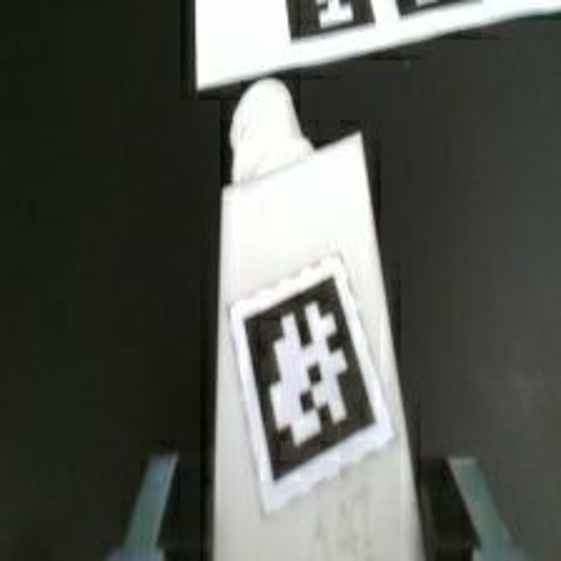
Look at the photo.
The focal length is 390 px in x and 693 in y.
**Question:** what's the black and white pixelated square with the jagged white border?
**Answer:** It looks like a fiducial marker, the kind used for visual tracking.

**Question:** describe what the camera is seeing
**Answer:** A white tapered object with a black-and-white square marker stuck on it sits in front of the camera over a dark surface, with part of another marker sheet at the top and gripper fingertips at the bottom corners.

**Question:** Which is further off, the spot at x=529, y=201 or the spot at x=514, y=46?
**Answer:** spot at x=514, y=46

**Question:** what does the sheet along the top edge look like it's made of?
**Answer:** It looks like white paper or thin card with printing on it.

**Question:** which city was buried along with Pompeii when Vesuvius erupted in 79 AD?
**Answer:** Herculaneum was buried in the same eruption.

